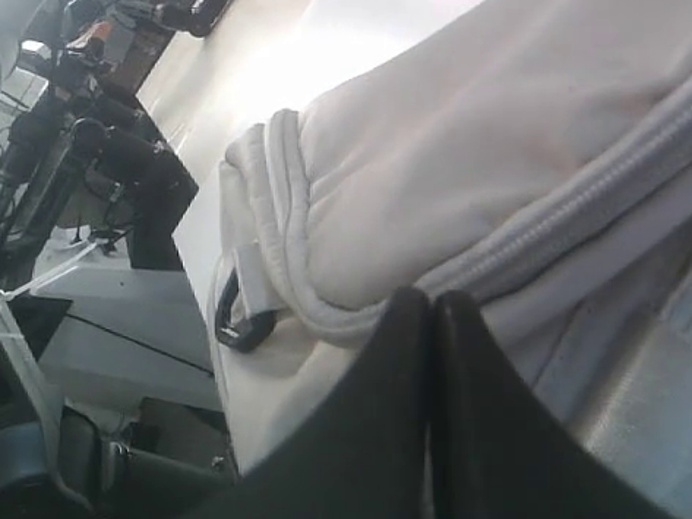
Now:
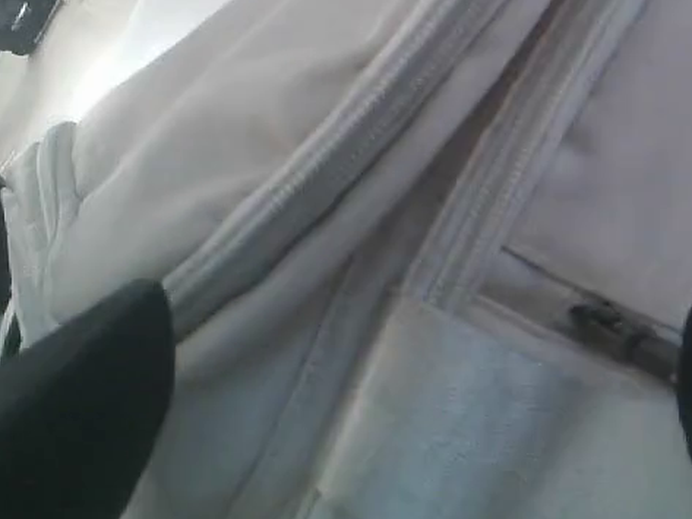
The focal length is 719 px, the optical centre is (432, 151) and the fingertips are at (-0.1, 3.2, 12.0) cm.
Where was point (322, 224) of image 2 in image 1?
[593, 242]
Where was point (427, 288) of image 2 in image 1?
[687, 321]
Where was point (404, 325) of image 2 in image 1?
[659, 353]
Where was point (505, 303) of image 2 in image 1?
out of view
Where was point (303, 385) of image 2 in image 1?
[539, 395]
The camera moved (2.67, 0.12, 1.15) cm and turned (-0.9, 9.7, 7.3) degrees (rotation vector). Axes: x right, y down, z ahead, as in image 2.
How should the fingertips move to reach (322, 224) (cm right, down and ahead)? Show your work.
Match in image 1: (593, 242)
Lens distortion: small
Without the rotation = (593, 242) rotated by (0.9, -9.7, -7.3) degrees = (478, 215)
Shift in x = 478 - 322 = 156 px
Pixels from centre = 478 - 432 = 46 px
Depth = (focal length · move right - pixels from centre · move ahead) / shift = (719 · 2.67 - 46 · 1.15) / 156 = (1919.73 - 52.9) / 156 = 1866.83 / 156 = 12.0 cm
Right of the camera = (x - centre x) · depth / focal length = (322 - 432) · 12.0 / 719 = -1.8 cm
Down from the camera = (y - centre y) · depth / focal length = (224 - 151) · 12.0 / 719 = 1.2 cm
Offset = (right, down, depth) - fingertips = (-1.8, 1.2, 12.0) - (-0.1, 3.2, 12.0) = (-1.7, -2.0, 0.0) cm
Between the fingers? no
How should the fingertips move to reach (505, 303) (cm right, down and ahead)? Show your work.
Match in image 1: out of view, so can't triangulate
Estimated depth ≈ 13.2 cm
Right of the camera = (x - centre x) · depth / focal length = (505 - 432) · 13.2 / 719 = 1.3 cm
Down from the camera = (y - centre y) · depth / focal length = (303 - 151) · 13.2 / 719 = 2.8 cm
Offset = (right, down, depth) - fingertips = (1.3, 2.8, 13.2) - (-0.1, 3.2, 12.0) = (1.4, -0.4, 1.2) cm
Between the fingers? maybe
